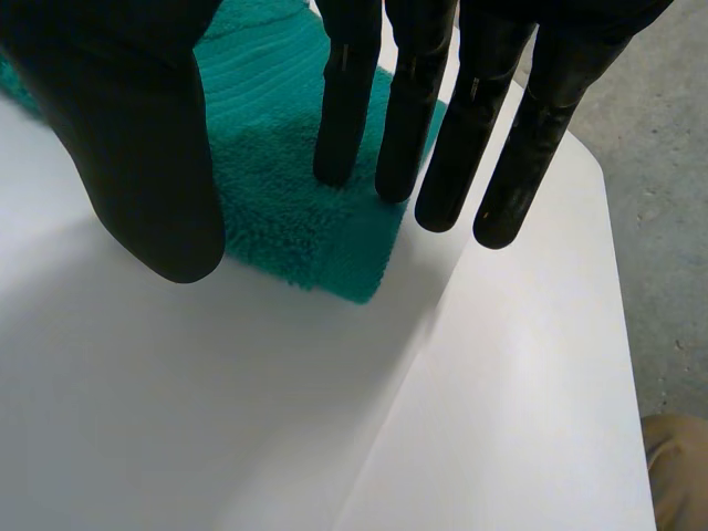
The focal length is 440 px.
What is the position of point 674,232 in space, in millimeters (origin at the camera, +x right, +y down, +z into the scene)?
(452, -41, 602)

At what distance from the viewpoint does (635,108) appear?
552mm

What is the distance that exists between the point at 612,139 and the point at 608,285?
358 mm

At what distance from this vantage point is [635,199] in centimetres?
60.1

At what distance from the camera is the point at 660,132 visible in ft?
1.812

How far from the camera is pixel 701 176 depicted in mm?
557

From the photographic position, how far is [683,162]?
1.831 feet

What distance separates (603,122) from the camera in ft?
1.878

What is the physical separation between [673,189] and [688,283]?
14.9 centimetres

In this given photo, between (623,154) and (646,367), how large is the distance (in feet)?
1.207

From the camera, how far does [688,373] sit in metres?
0.690

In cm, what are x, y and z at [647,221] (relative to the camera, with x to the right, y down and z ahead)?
(41.9, -5.7, 60.9)

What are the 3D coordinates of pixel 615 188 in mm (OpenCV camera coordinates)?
(371, -103, 605)

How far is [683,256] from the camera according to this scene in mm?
611

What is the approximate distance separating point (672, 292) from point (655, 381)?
0.574 feet

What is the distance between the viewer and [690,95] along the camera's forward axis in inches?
20.59

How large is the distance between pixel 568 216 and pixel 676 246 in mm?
377

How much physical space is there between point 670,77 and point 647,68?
0.029 m
